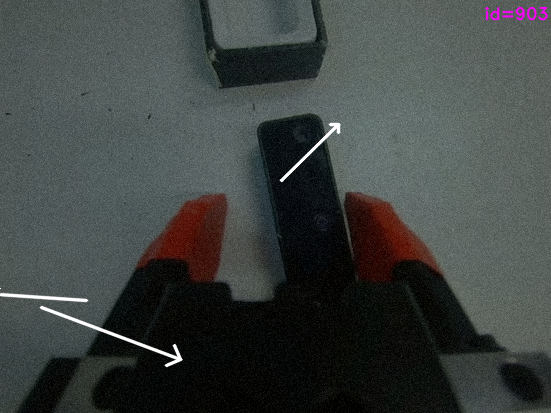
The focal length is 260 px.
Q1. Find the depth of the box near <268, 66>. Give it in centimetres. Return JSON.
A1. {"answer_cm": 10.7}

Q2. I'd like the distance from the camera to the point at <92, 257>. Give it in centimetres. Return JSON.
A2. {"answer_cm": 10.6}

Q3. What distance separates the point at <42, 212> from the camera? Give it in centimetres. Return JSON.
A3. {"answer_cm": 10.5}

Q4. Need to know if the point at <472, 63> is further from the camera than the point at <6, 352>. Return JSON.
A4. {"answer": true}

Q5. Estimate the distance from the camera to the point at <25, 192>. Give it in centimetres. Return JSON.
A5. {"answer_cm": 10.5}

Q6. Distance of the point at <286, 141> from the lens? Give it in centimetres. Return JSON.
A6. {"answer_cm": 10.5}

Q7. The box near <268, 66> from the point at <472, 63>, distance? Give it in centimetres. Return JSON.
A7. {"answer_cm": 10.8}

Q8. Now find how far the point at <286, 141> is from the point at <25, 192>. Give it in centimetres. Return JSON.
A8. {"answer_cm": 11.1}

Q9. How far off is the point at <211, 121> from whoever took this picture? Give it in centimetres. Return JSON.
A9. {"answer_cm": 11.6}

